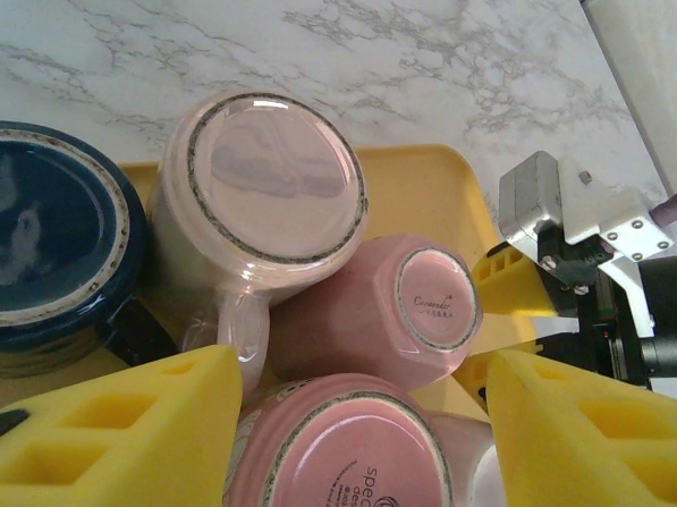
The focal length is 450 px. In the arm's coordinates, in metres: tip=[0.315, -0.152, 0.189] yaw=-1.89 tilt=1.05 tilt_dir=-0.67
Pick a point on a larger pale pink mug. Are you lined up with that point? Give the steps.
Larger pale pink mug: at (267, 184)
Going straight down, the gripper lands at: (193, 407)
Gap right in the picture ≈ -0.010 m (measured in the arm's xy plane; from this camera angle, the point appears right of the landing spot)
Gap up in the picture ≈ 0.074 m
Picture right, in the arm's axes = (cos(yaw), sin(yaw)) = (cos(-1.89), sin(-1.89)) = (-0.314, -0.949)
Picture up, in the arm's axes = (-sin(yaw), cos(yaw)) = (0.949, -0.314)
Move = gap right × picture right + gap up × picture up = -0.010 × (-0.314, -0.949) + 0.074 × (0.949, -0.314) = (0.073, -0.014) m
Target = tip + move = (0.315, -0.152) + (0.073, -0.014) = (0.388, -0.166) m
Length of the move = √(0.073² + (-0.014)²) = 0.074 m
Lined up (within 0.02 m)? 0.074 ≥ 0.02, so no
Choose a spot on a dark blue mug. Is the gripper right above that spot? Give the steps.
Dark blue mug: at (57, 246)
Going straight down, the gripper lands at: (193, 407)
Gap right in the picture ≈ -0.071 m
Gap up in the picture ≈ 0.046 m
Picture right, in the arm's axes = (cos(yaw), sin(yaw)) = (cos(-1.89), sin(-1.89)) = (-0.314, -0.949)
Picture up, in the arm's axes = (-sin(yaw), cos(yaw)) = (0.949, -0.314)
Move = gap right × picture right + gap up × picture up = -0.071 × (-0.314, -0.949) + 0.046 × (0.949, -0.314) = (0.066, 0.053) m
Target = tip + move = (0.315, -0.152) + (0.066, 0.053) = (0.381, -0.099) m
Length of the move = √(0.066² + 0.053²) = 0.085 m
Lined up (within 0.02 m)? 0.085 ≥ 0.02, so no
